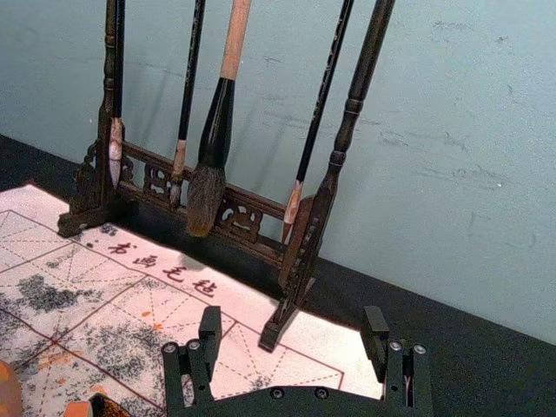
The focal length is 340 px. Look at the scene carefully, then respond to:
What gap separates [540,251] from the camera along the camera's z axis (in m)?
0.36

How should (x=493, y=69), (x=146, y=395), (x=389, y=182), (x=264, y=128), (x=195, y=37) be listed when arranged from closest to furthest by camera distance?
(x=146, y=395)
(x=195, y=37)
(x=493, y=69)
(x=389, y=182)
(x=264, y=128)

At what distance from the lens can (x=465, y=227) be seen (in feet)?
1.23

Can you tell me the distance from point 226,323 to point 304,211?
0.12m

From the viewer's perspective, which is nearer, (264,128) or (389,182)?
(389,182)

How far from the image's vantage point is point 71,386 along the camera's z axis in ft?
0.73

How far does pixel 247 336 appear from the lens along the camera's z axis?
293 millimetres

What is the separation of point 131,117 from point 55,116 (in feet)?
0.49

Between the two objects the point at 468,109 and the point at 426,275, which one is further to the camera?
the point at 426,275

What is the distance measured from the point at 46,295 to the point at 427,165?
388 millimetres

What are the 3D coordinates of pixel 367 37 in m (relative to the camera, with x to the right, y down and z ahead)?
(0.062, -0.117, 0.232)

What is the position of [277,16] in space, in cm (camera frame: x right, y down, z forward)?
(0.2, -21.4, 38.0)

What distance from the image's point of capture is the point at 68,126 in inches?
20.88

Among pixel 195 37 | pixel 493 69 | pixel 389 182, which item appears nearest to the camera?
pixel 195 37

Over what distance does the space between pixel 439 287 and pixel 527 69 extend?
0.24 m

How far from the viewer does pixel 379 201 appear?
39.8 cm

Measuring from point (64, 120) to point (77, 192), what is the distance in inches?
9.41

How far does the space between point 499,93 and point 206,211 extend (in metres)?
0.30

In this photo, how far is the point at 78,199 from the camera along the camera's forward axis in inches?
14.38

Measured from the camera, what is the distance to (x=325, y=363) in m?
0.28

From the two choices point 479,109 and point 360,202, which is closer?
point 479,109

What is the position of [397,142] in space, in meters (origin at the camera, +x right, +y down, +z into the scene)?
(0.133, -0.073, 0.374)

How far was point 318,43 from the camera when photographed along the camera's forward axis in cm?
37.3
